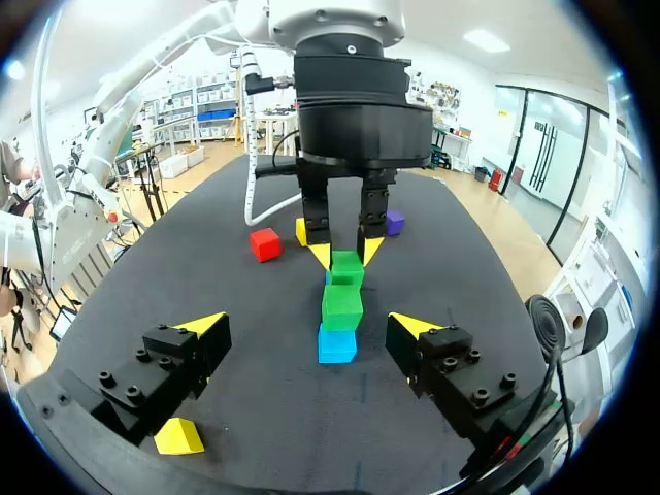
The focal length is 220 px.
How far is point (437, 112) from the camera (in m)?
3.32
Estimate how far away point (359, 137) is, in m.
0.11
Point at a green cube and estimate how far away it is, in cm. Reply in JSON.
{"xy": [342, 301], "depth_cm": 17.3}
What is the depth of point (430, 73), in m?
2.87
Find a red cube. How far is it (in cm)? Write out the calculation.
Position in the image: (266, 244)
Opposite edges: (261, 230), (270, 258)
Apparent span = √((270 - 261)² + (258 - 230)²) = 29 px
Actual span ≈ 3.8 cm
Distance = focal length × actual span / apparent span = 220 × 3.8 / 29 = 28.8 cm
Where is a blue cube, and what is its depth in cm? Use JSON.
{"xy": [337, 345], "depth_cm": 16.9}
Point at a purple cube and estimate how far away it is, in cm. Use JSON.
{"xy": [395, 217], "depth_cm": 34.5}
